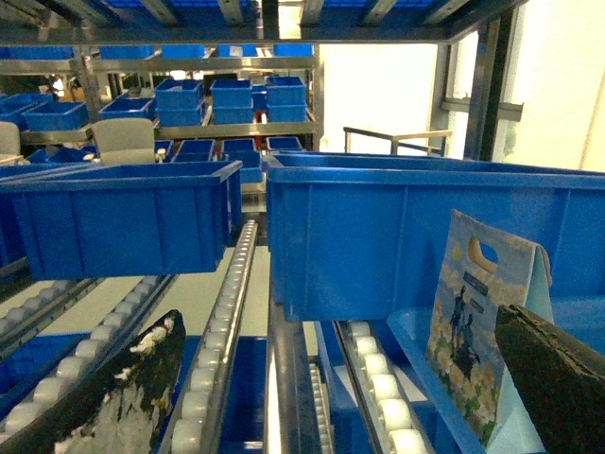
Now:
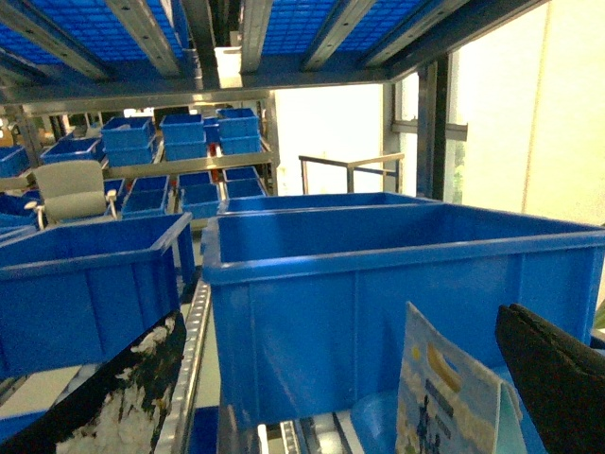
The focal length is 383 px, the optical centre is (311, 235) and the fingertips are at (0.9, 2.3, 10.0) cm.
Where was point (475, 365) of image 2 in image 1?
[513, 239]
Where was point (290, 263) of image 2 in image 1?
[347, 170]
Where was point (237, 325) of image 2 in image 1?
[295, 225]
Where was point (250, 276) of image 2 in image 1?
[310, 178]
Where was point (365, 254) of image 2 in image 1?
[415, 172]
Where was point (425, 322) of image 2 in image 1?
[469, 219]
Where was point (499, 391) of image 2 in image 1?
[533, 253]
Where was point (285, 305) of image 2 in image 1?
[339, 210]
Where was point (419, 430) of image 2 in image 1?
[453, 319]
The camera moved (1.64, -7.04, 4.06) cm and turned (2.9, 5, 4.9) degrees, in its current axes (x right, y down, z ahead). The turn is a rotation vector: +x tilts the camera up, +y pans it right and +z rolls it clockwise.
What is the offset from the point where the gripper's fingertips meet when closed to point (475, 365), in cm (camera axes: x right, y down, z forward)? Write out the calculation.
Match in image 1: (513, 239)
Lens distortion: small
Corrected for the turn = (513, 239) rotated by (-2.9, -5, -4.9) degrees = (473, 243)
Parallax in y = 243 − 365 = -122 px
Pixels from centre = 243 − 235 = 8 px
Depth = (focal length × move down − pixels from centre × move ahead) / parallax = (383 × (-7.04) − 8 × 4.06) / (-122) = (-2696.32 − 32.48) / (-122) = -2728.8 / (-122) = 22.4 cm
Right of the camera = (x − centre x) × depth / focal length = (475 − 311) × 22.4 / 383 = 9.6 cm
Down from the camera = (y − centre y) × depth / focal length = (365 − 235) × 22.4 / 383 = 7.6 cm
Offset = (right, down, depth) − fingertips = (9.6, 7.6, 22.4) − (0.9, 2.3, 10.0) = (8.7, 5.3, 12.4) cm
Between the fingers? no
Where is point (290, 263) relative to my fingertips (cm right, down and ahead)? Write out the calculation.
Match in image 1: (347, 170)
Lens distortion: small
Corrected for the turn = (347, 170) rotated by (-2.9, -5, -4.9) degrees = (309, 189)
Parallax in y = 189 − 263 = -74 px
Pixels from centre = 189 − 235 = -46 px
Depth = (focal length × move down − pixels from centre × move ahead) / parallax = (383 × (-7.04) − (-46) × 4.06) / (-74) = (-2696.32 − (-186.76)) / (-74) = -2509.56 / (-74) = 33.9 cm
Right of the camera = (x − centre x) × depth / focal length = (290 − 311) × 33.9 / 383 = -1.9 cm
Down from the camera = (y − centre y) × depth / focal length = (263 − 235) × 33.9 / 383 = 2.5 cm
Offset = (right, down, depth) − fingertips = (-1.9, 2.5, 33.9) − (0.9, 2.3, 10.0) = (-2.8, 0.2, 23.9) cm
Between the fingers? no
